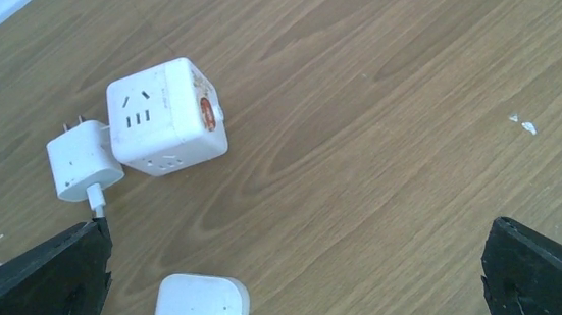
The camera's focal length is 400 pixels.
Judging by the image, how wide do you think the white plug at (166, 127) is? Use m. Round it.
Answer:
Approximately 0.07 m.
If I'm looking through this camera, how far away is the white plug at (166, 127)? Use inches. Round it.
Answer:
Estimated at 9 in.
